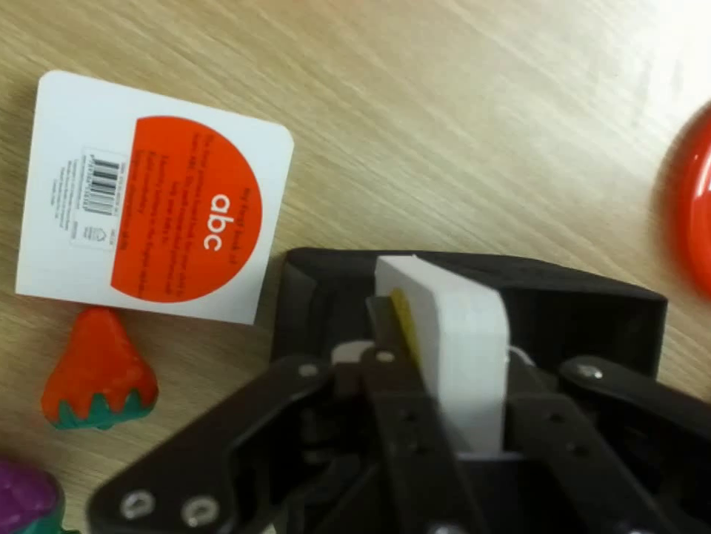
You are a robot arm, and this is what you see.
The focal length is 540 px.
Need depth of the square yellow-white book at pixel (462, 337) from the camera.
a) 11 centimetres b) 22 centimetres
a)
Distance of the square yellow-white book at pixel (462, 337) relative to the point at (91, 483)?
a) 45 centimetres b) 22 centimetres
b)
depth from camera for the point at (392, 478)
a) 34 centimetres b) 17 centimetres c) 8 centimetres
c)
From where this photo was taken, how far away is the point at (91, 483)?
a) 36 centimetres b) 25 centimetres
b)
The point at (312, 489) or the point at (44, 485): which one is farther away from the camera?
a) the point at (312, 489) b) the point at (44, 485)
b)
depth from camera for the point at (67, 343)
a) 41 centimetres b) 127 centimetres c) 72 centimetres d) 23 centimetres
d)
